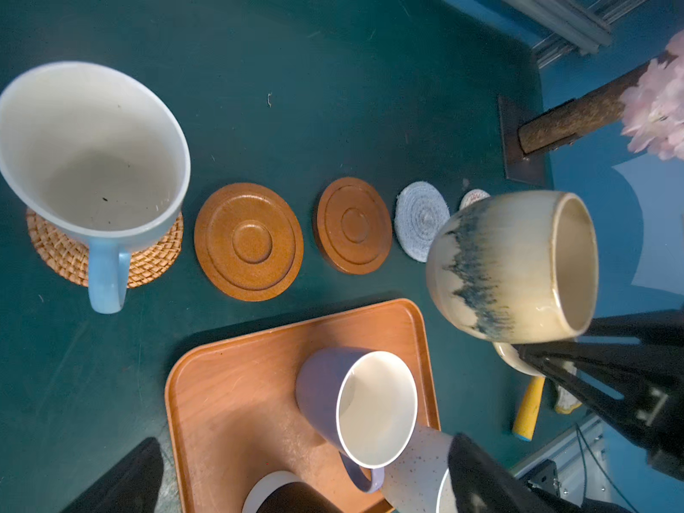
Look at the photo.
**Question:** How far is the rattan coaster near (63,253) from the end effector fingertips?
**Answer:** 22.6cm

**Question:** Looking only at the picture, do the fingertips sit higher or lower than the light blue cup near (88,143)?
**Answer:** Lower

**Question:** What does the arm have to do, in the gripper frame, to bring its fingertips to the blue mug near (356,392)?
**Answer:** 5.3cm to the right, 16.0cm down and 15.2cm forward

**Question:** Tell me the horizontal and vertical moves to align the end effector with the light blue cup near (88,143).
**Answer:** 13.3cm to the left and 7.2cm up

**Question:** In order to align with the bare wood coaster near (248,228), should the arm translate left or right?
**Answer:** Left

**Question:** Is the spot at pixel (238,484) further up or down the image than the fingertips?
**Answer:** Down

